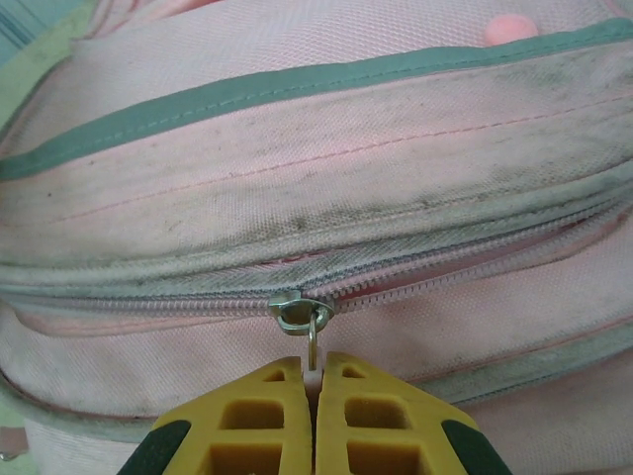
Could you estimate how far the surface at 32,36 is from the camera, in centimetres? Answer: 50.0
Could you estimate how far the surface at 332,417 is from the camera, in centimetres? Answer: 6.5
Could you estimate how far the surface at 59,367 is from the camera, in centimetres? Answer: 11.5
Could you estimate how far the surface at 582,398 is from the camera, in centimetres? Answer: 9.8
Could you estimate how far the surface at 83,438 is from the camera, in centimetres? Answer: 11.4
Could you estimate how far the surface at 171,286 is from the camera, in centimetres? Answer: 10.4
